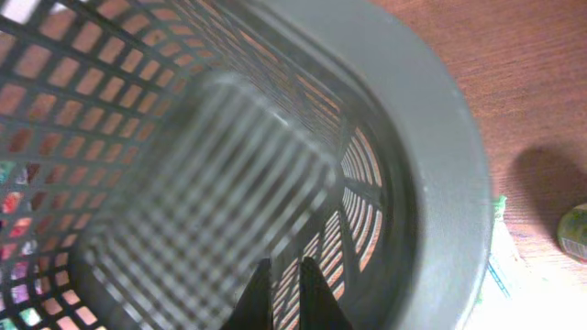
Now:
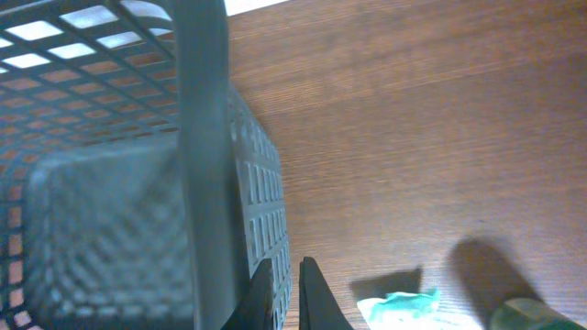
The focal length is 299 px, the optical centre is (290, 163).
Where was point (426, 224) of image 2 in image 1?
[486, 135]
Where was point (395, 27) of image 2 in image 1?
out of view
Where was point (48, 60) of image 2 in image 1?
out of view
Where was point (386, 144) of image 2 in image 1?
[441, 56]
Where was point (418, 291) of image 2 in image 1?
hidden
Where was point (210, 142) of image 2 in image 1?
moved
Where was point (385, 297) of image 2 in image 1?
hidden
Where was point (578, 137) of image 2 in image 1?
out of view
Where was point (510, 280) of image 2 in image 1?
[579, 185]
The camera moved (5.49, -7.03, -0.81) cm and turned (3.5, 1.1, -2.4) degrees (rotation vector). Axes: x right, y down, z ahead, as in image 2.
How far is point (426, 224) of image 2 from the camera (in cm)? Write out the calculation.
In image 1: (486, 135)
Lens distortion: small
With the camera's turn undone = (486, 135) rotated by (-3.5, -1.1, 2.4) degrees = (478, 162)
Disparity in y = 162 - 224 = -62 px
Pixels from centre = 162 - 163 = -1 px
Depth = (focal length * move down - pixels from centre * move ahead) / disparity = (299 * (-7.03) - (-1) * (-0.81)) / (-62) = (-2101.97 - 0.81) / (-62) = -2102.78 / (-62) = 33.9 cm
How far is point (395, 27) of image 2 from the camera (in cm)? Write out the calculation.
In image 1: out of view, so can't triangulate
Depth: about 36.0 cm
